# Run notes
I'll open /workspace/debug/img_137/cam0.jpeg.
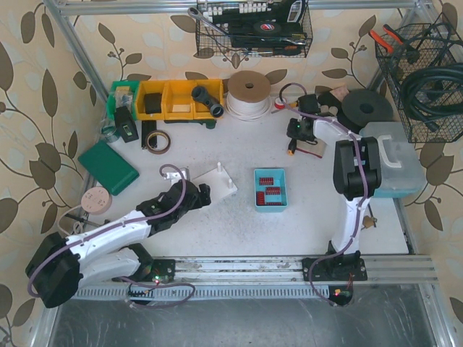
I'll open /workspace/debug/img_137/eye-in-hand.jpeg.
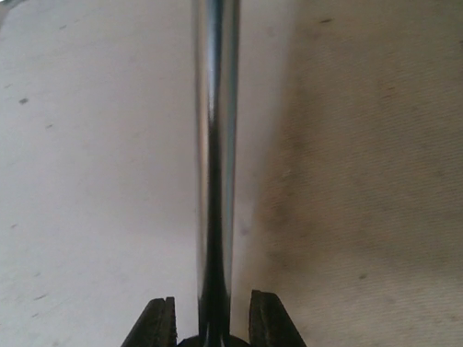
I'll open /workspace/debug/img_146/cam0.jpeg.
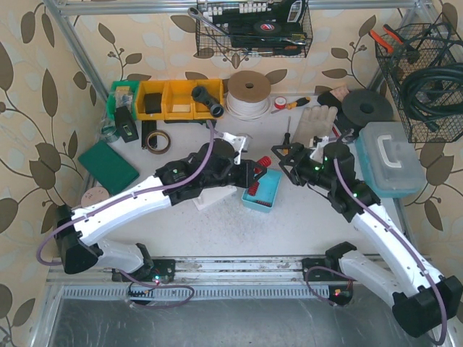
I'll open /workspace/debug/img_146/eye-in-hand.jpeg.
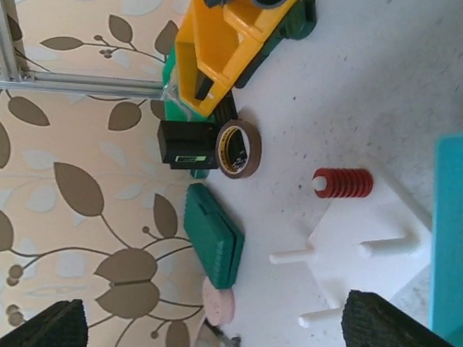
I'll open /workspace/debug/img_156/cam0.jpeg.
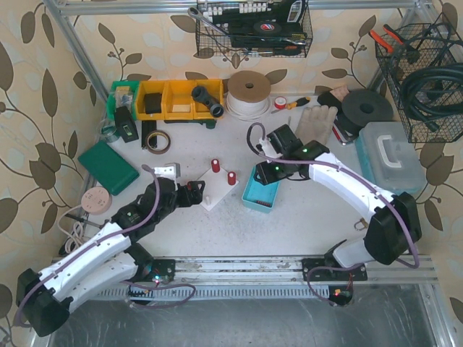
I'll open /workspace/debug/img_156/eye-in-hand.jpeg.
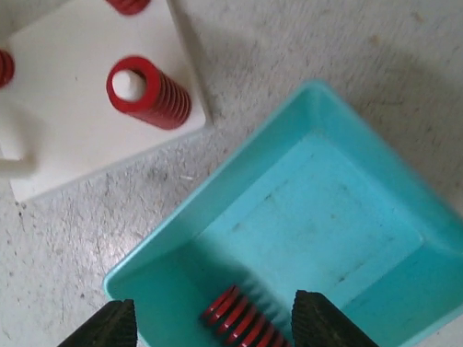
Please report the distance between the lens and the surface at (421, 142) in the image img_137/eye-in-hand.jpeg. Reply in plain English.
12.0 cm, roughly.
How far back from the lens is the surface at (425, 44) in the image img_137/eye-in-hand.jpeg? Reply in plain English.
Roughly 12.2 cm.
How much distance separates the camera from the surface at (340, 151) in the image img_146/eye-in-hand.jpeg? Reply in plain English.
The depth is 42.4 cm.
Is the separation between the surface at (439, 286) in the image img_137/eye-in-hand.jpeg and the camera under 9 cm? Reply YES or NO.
NO
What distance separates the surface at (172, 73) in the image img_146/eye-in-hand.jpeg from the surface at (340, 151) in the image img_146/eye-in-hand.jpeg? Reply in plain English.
It comes to 48.8 cm.
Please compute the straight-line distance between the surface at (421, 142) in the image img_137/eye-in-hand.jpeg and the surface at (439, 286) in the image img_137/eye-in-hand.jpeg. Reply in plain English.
roughly 4.5 cm
